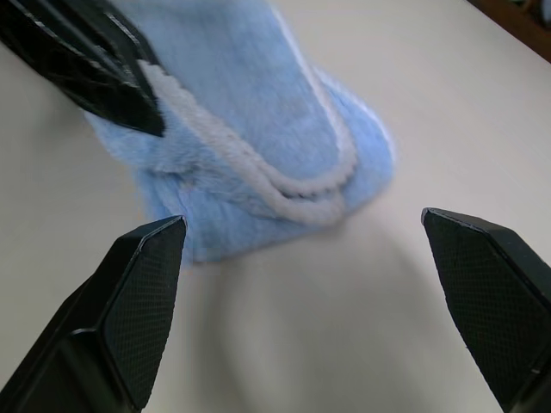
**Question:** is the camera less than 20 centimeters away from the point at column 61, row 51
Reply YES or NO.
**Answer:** YES

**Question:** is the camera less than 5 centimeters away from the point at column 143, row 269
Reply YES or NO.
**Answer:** NO

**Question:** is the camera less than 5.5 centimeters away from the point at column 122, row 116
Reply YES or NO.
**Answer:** NO

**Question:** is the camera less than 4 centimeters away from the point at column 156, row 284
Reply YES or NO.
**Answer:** NO

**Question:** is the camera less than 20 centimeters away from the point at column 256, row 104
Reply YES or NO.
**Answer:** YES

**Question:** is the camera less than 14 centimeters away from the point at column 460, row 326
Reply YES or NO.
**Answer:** YES

